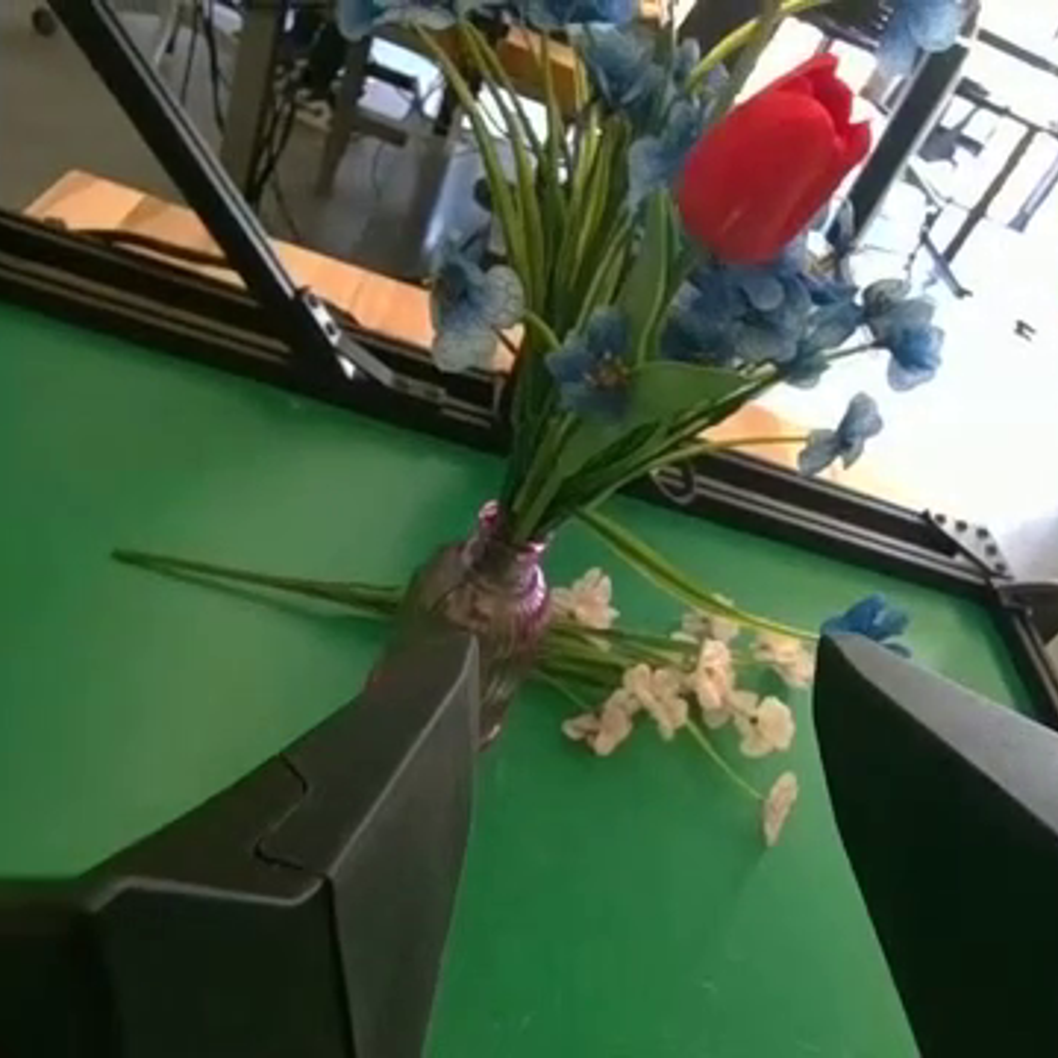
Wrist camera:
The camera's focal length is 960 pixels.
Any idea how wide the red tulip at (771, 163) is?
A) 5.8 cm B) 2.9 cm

B)

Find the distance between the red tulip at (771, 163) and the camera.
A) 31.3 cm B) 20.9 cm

B)

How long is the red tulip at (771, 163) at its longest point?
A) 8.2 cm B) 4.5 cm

B)

